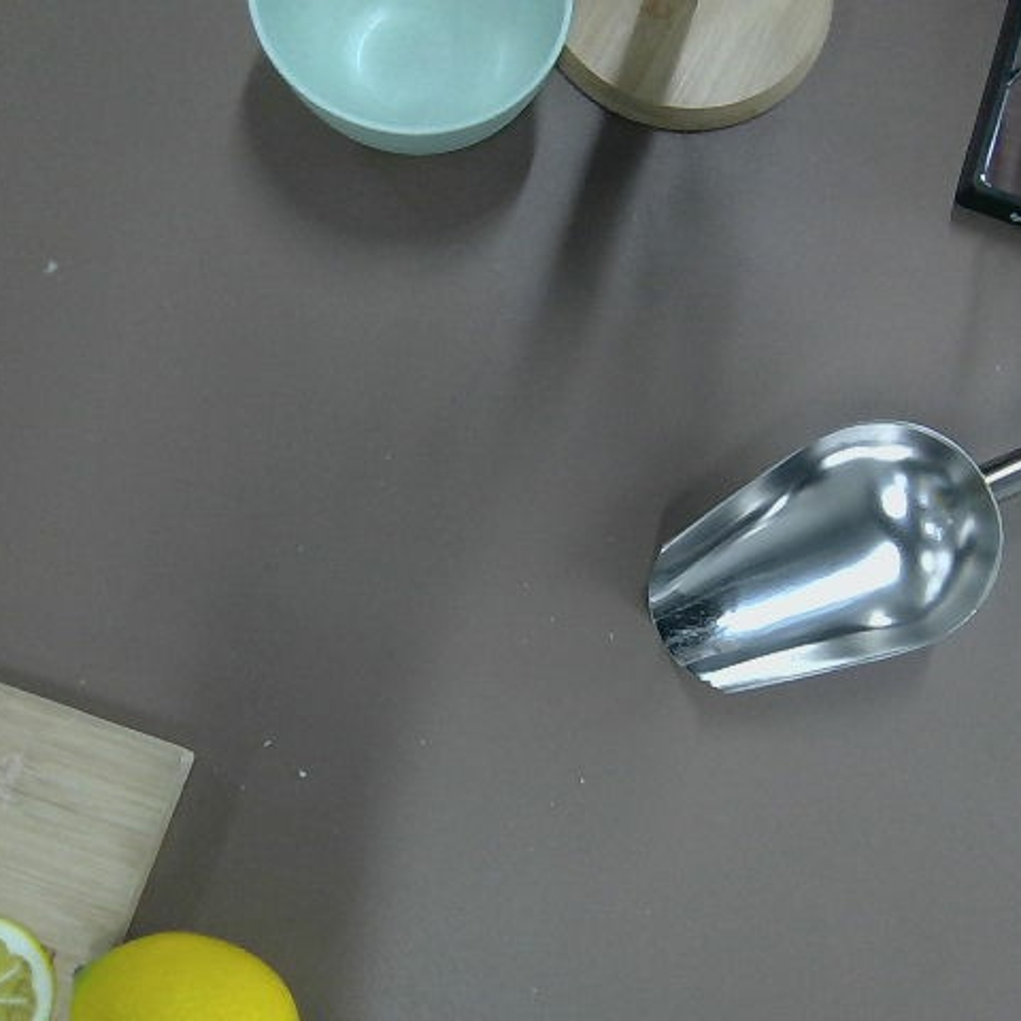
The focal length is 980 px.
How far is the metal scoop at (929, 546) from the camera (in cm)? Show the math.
Physical size ≈ 9.0 cm
Edges: (896, 423), (952, 628)
Size in pixels = √((952 - 896)² + (628 - 423)²) = 213 px
Depth = focal length · physical size / size in pixels = 980 · 9.0 / 213 = 41.4 cm
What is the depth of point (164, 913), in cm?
40.0
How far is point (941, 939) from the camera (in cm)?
42.9
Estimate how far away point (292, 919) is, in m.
0.41
